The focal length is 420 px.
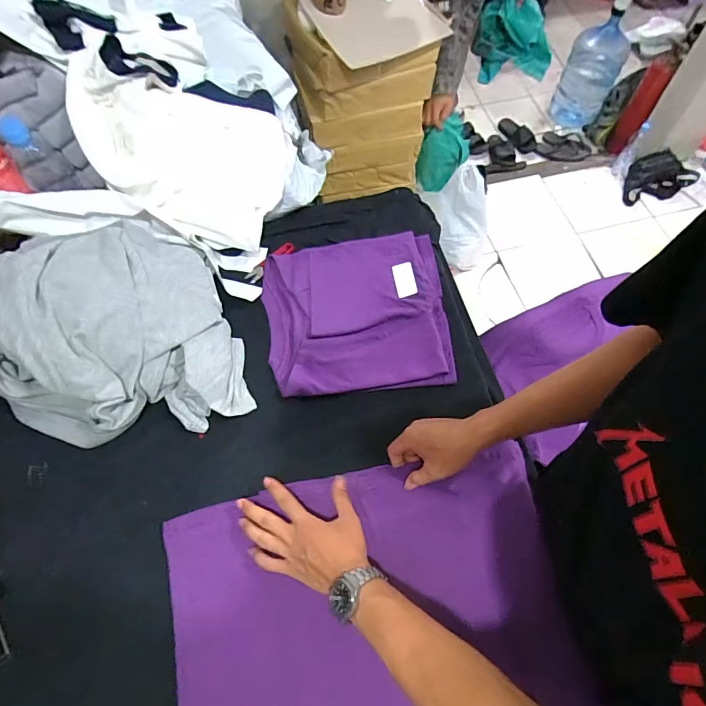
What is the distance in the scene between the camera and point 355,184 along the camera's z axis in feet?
4.621

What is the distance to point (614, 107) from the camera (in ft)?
6.771

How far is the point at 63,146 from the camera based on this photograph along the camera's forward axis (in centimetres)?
71.5

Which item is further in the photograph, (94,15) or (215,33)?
(215,33)

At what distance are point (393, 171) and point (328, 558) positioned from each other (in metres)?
1.235

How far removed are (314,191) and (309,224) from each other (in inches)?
2.41

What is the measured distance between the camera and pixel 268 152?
0.763 meters

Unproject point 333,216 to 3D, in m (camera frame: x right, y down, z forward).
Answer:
(-0.034, -0.244, 0.809)

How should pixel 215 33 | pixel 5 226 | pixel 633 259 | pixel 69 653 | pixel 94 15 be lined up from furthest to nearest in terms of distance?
pixel 633 259 → pixel 215 33 → pixel 94 15 → pixel 5 226 → pixel 69 653

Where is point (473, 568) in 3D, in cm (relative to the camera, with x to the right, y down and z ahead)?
(16.4, 29.5, 53.9)

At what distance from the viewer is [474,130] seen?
2198 mm

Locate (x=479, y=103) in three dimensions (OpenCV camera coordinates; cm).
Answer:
(62.4, -120.3, 220.2)

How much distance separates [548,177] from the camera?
77.84 inches

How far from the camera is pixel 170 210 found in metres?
0.686

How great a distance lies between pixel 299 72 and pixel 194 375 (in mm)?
863

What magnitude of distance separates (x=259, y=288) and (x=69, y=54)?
0.411 metres

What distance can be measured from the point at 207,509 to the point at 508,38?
1732 millimetres

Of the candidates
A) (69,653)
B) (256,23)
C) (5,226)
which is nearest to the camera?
(69,653)

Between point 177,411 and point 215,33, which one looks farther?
point 215,33

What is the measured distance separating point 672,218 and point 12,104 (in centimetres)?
221.1

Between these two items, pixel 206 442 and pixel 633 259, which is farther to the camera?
pixel 633 259

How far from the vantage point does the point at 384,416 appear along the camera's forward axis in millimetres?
649

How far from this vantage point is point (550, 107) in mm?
2184
